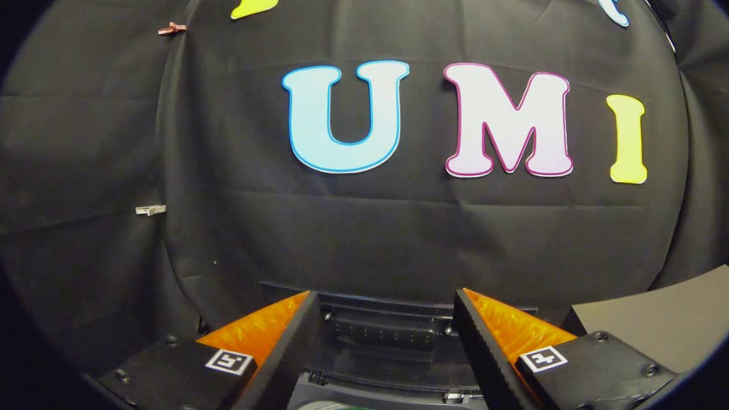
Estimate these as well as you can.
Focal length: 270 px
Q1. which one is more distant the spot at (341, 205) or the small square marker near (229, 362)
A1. The spot at (341, 205)

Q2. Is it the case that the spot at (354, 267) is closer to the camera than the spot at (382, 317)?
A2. No

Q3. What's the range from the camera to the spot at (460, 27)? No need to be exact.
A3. Roughly 54cm

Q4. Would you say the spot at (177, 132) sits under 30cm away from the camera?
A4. No

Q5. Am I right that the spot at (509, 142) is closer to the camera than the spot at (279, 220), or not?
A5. Yes

